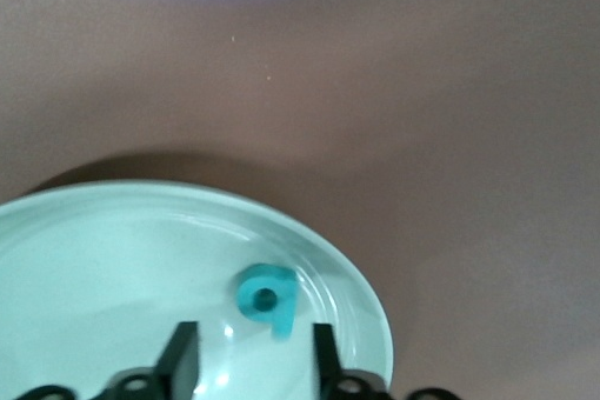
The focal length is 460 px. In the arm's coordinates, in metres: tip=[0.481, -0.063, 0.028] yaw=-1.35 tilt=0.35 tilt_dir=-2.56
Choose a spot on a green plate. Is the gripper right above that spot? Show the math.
Green plate: at (50, 288)
Spot straight below the gripper: (252, 305)
Gap right in the image ≈ -0.077 m
Gap up in the image ≈ 0.013 m
Image right, in the arm's axes = (cos(yaw), sin(yaw)) = (cos(-1.35), sin(-1.35)) = (0.219, -0.976)
Image up, in the arm's axes = (-sin(yaw), cos(yaw)) = (0.976, 0.219)
Move = gap right × image right + gap up × image up = -0.077 × (0.219, -0.976) + 0.013 × (0.976, 0.219) = (-0.004, 0.078) m
Target = tip + move = (0.481, -0.063) + (-0.004, 0.078) = (0.477, 0.015) m
Distance to move = √((-0.004)² + 0.078²) = 0.078 m
Lined up (within 0.02 m)? 0.078 ≥ 0.02, so no
